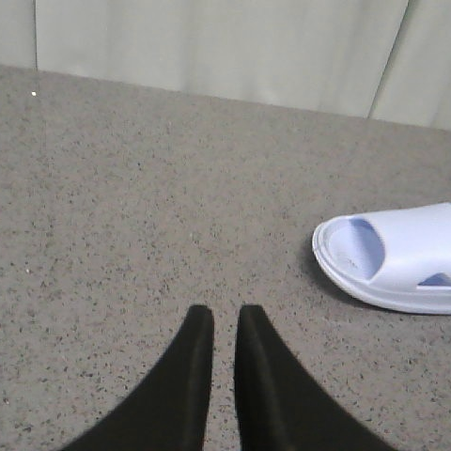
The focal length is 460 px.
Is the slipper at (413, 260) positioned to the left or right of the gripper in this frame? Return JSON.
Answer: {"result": "right"}
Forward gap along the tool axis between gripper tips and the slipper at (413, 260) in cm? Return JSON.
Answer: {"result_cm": 21.3}
